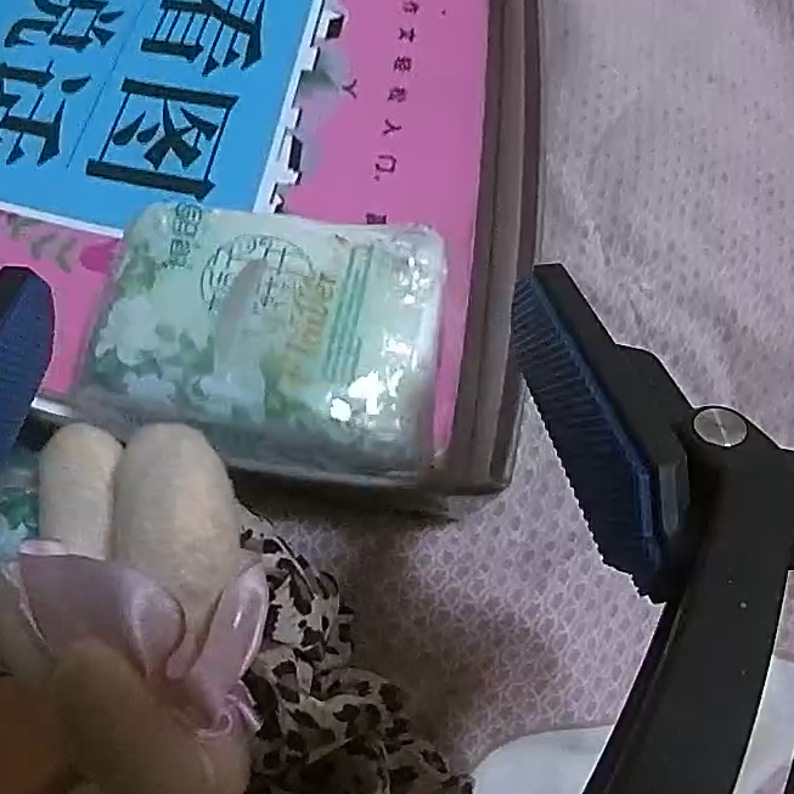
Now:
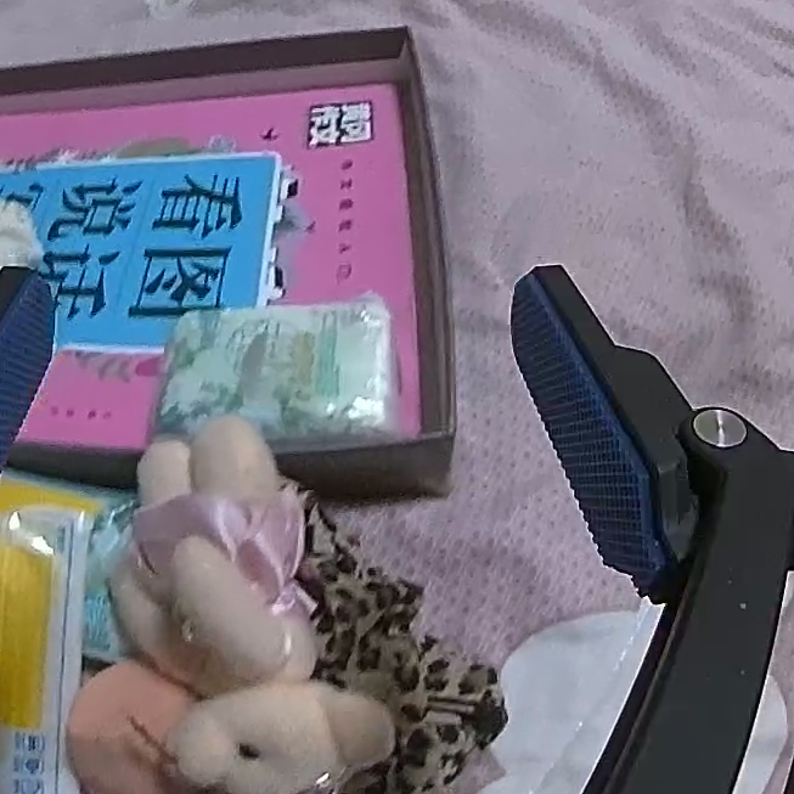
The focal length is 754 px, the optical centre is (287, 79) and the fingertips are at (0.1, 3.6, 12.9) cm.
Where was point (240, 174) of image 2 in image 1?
out of view
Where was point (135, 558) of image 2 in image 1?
[24, 608]
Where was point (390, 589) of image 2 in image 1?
[368, 712]
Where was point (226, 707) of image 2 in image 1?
out of view
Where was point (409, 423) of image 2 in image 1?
[439, 447]
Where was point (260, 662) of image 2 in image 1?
out of view
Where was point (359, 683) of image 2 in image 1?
out of view
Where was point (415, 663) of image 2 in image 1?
out of view
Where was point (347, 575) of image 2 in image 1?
[312, 681]
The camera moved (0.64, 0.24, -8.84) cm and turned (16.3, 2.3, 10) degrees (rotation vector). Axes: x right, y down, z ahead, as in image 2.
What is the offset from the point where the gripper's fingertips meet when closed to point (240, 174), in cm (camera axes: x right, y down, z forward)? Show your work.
In image 1: out of view, so can't triangulate
Estimated depth ≈ 34.3 cm
Right of the camera = (x - centre x) × depth / focal length = (240 - 287) × 34.3 / 754 = -2.1 cm
Down from the camera = (y - centre y) × depth / focal length = (174 - 79) × 34.3 / 754 = 4.3 cm
From the fingertips = (right, down, depth) - fingertips = (-2.1, 4.3, 34.3) - (0.1, 3.6, 12.9) = (-2.2, 0.7, 21.4) cm
Would the fingertips close on that exact spot? no
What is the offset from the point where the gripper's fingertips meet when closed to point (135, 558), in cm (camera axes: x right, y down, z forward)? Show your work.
In image 1: (24, 608)
Lens distortion: significant, but it mostly cancels in the depth
Without the rotation = (24, 608) rotated by (-16.3, -2.3, -10) degrees = (50, 1097)
Shift in y = 1097 - 558 = 539 px
Pixels from centre = 1097 - 79 = 1018 px
Depth = (focal length × move down - pixels from centre × move ahead) / shift = (754 × 0.24 - 1018 × (-8.84)) / 539 = (180.96 - (-8999.12)) / 539 = 9180.08 / 539 = 17.0 cm
Right of the camera ≈ -4.1 cm
Down from the camera ≈ 12.9 cm
From the fingertips = (right, down, depth) - fingertips = (-4.1, 12.9, 17.0) - (0.1, 3.6, 12.9) = (-4.2, 9.3, 4.1) cm
Would the fingertips close on that exact spot? no
